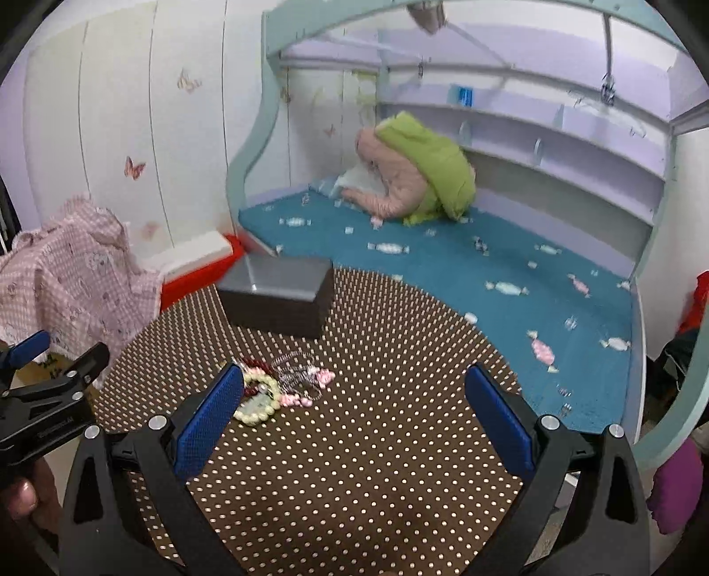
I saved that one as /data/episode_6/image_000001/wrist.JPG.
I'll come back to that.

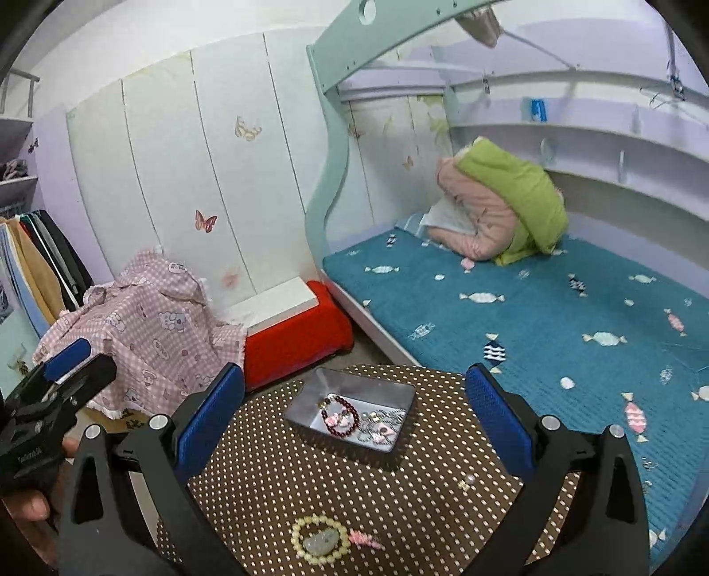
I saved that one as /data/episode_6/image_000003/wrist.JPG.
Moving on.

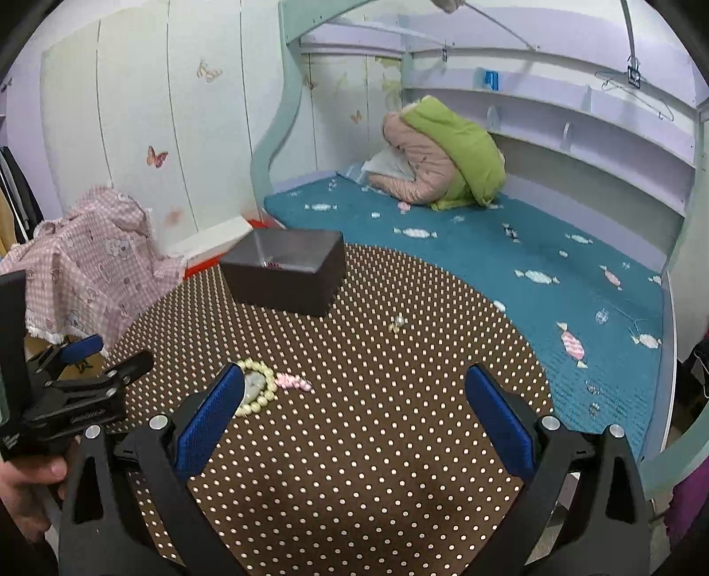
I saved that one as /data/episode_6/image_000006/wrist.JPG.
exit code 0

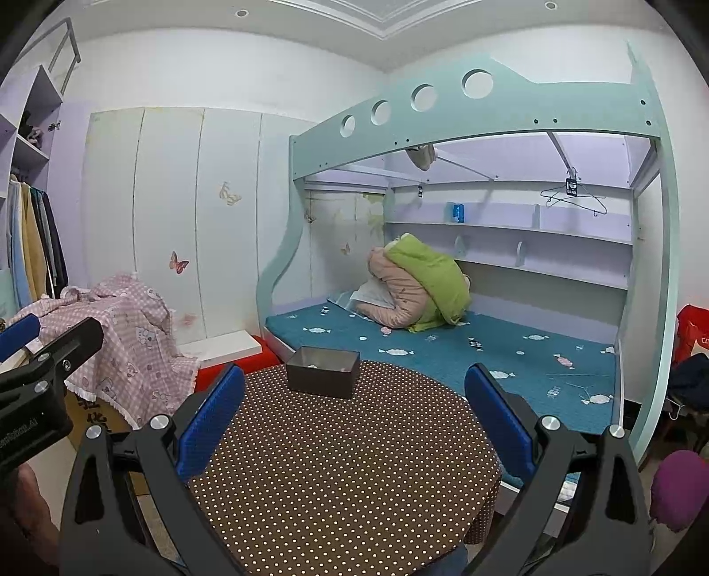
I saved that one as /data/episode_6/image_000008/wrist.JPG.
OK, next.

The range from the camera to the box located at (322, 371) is 53.0 centimetres.
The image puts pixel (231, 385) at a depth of 10.1 centimetres.
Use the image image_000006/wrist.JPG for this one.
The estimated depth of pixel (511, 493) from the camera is 14.6 centimetres.
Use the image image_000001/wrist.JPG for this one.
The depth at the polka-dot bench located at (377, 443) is 23.8 centimetres.
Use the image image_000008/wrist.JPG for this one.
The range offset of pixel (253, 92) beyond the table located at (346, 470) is 105.4 centimetres.
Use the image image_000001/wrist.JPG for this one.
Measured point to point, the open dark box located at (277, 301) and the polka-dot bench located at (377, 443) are 19.8 centimetres apart.
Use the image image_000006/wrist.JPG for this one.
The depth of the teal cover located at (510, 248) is 94.4 centimetres.
